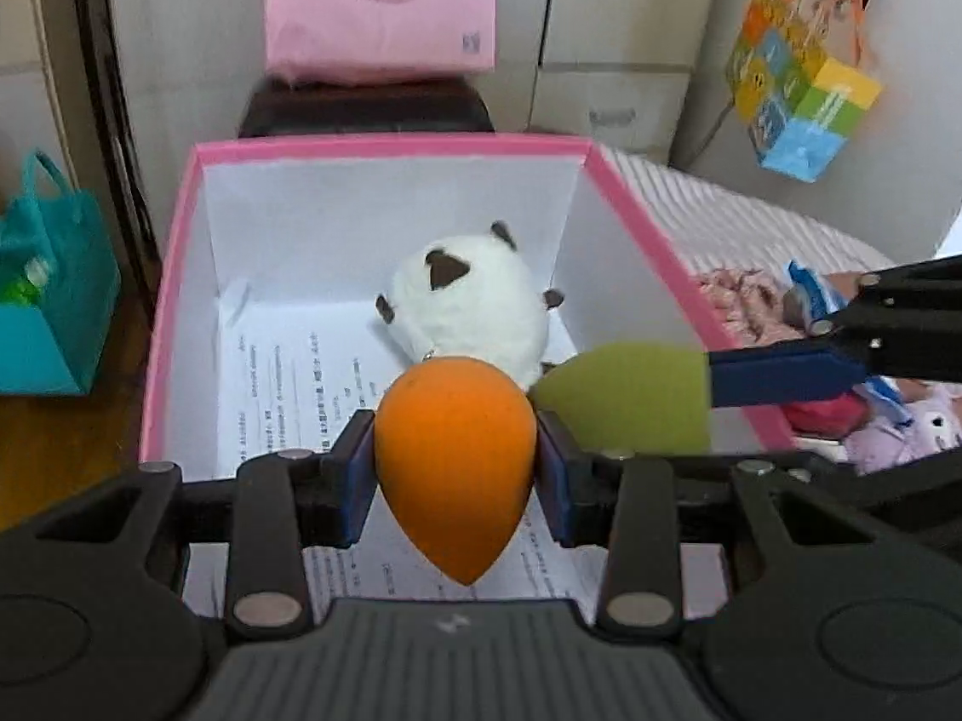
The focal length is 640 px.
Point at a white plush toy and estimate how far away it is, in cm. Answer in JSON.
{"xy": [465, 311], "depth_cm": 29.0}
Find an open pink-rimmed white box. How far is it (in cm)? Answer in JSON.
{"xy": [358, 149], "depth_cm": 30.2}
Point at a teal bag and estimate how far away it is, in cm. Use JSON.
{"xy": [35, 298], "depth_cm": 72.3}
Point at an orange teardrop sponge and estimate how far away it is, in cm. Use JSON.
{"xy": [456, 451], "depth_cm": 12.4}
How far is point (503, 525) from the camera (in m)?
0.124
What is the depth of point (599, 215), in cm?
31.8
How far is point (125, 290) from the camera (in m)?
1.158
